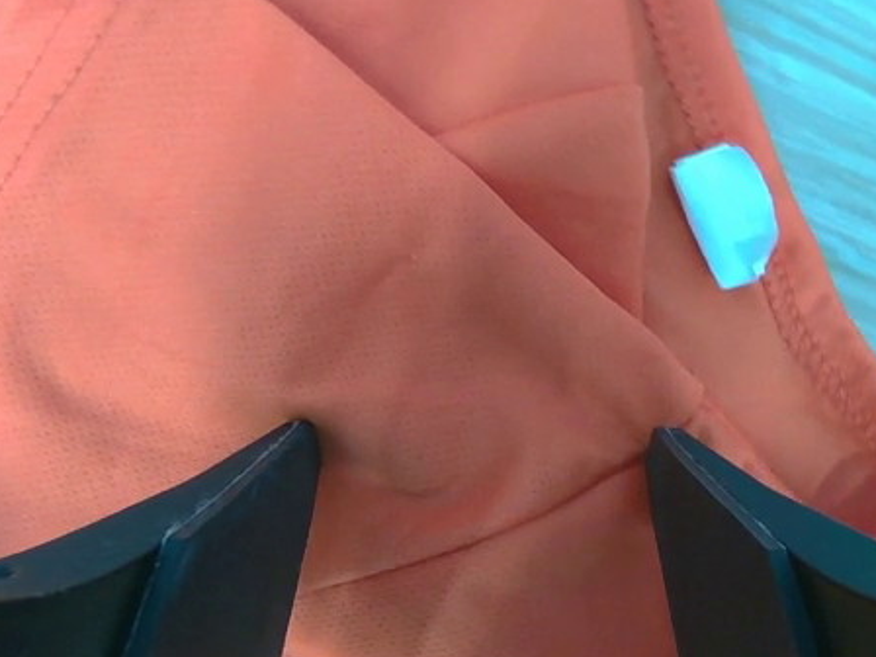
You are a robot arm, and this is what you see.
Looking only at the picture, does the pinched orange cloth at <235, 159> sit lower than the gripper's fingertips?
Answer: No.
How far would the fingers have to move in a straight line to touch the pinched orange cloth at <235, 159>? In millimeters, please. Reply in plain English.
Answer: Right now, the pinched orange cloth at <235, 159> is 69 mm from the gripper tips.
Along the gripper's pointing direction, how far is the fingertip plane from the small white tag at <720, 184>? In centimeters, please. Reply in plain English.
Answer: The small white tag at <720, 184> lies ahead of the gripper tips, along the gripper axis, by 3.2 cm.
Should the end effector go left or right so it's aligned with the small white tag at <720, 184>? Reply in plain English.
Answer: The small white tag at <720, 184> lies to the gripper's right.
